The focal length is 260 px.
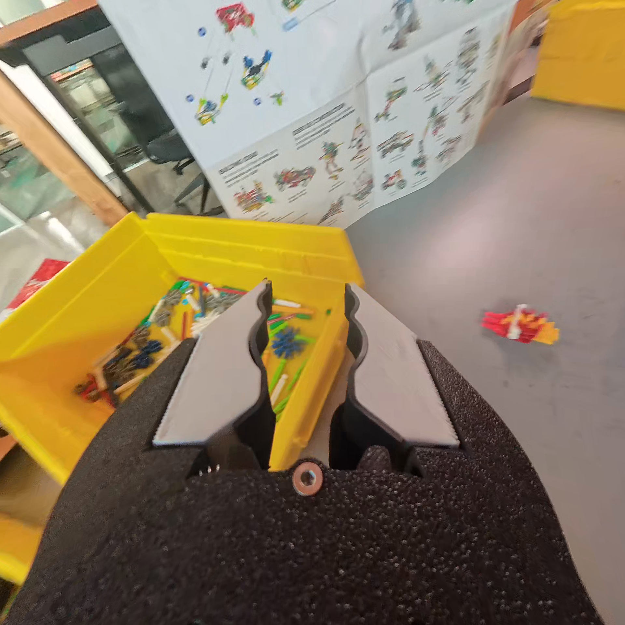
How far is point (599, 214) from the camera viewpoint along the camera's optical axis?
0.899 feet

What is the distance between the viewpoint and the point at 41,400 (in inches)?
8.72

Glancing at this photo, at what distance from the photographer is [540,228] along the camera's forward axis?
11.14 inches

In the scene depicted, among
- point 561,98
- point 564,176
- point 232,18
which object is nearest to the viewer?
point 232,18

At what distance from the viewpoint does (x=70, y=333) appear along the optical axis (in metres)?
0.286

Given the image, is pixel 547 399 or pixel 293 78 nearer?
pixel 547 399

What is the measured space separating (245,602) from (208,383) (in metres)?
0.049

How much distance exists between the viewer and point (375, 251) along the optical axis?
0.325m

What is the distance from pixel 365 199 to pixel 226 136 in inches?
7.44

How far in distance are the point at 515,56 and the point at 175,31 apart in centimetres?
45.7

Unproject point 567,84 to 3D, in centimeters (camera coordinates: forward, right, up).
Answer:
(38.6, 37.5, 33.6)

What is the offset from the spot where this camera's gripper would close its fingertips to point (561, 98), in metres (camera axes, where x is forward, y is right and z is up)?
(0.250, 0.381, 0.314)

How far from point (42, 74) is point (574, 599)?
177.1 cm

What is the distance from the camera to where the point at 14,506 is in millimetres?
245

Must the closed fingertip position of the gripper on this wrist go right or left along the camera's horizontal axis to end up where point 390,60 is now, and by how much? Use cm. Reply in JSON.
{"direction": "right", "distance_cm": 7.7}

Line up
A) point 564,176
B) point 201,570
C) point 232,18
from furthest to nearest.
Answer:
point 564,176
point 232,18
point 201,570

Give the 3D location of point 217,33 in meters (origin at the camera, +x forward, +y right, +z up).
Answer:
(0.231, -0.084, 0.246)

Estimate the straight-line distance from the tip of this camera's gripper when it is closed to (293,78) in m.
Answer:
0.218

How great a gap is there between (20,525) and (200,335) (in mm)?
312

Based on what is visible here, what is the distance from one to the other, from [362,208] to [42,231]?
3717 millimetres

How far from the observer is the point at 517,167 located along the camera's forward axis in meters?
0.348

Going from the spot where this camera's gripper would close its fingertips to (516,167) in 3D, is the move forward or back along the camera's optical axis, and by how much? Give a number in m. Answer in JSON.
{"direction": "forward", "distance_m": 0.195}

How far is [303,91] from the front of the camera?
0.243 meters

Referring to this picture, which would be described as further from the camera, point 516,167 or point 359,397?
point 516,167

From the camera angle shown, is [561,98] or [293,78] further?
[561,98]

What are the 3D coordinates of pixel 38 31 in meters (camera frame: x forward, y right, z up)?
(0.933, -0.974, 1.001)

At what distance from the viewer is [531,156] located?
35.2 cm
